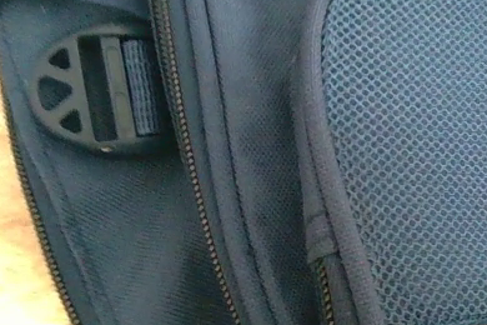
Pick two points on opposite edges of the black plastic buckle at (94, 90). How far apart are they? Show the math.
Physical size ≈ 3.1 cm
Endpoints: (82, 31), (108, 153)
Size in pixels = √((108 - 82)² + (153 - 31)²) = 125 px
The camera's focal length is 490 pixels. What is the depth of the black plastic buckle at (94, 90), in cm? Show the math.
Distance = focal length × physical size / size in pixels = 490 × 3.1 / 125 = 12.2 cm
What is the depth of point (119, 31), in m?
0.125
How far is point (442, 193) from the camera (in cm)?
10.5
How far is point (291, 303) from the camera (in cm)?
10.9
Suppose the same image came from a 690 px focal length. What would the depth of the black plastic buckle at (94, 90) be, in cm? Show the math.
Distance = focal length × physical size / size in pixels = 690 × 3.1 / 125 = 17.1 cm
